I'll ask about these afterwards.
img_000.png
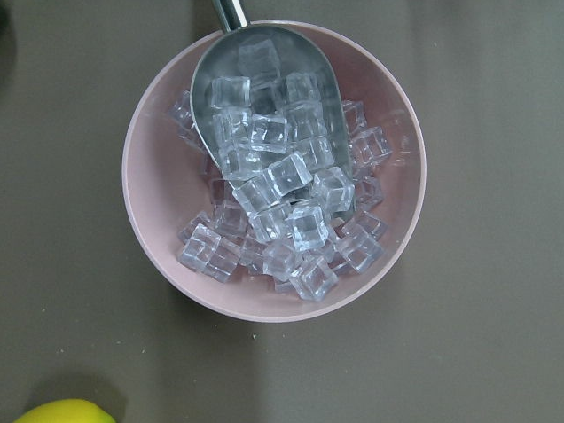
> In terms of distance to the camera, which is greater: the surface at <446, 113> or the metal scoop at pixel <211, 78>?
the surface at <446, 113>
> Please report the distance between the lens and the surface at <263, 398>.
35.6 cm
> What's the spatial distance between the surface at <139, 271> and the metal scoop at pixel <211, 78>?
18.8 cm
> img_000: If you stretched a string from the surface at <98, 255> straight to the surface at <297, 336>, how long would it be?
19.1 cm
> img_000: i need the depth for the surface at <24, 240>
37.2 cm
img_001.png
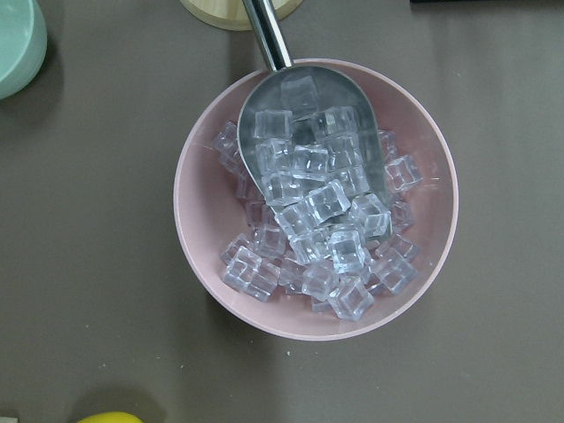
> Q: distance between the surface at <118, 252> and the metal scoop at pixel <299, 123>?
21.6 cm
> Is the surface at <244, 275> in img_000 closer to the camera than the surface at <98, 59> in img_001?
yes
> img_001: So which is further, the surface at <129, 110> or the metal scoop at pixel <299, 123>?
the surface at <129, 110>
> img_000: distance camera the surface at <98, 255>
36.9 cm
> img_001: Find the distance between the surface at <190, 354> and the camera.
37.9 cm
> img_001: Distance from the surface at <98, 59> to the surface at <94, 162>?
10.4 cm
